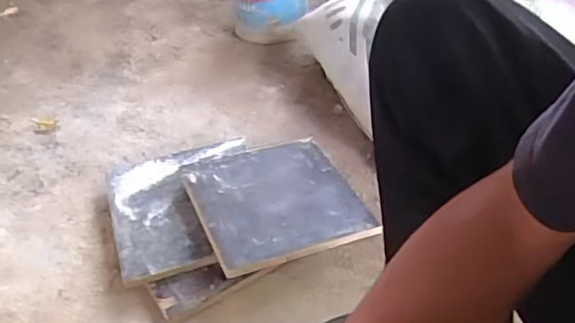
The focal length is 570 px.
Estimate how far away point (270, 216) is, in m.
0.922
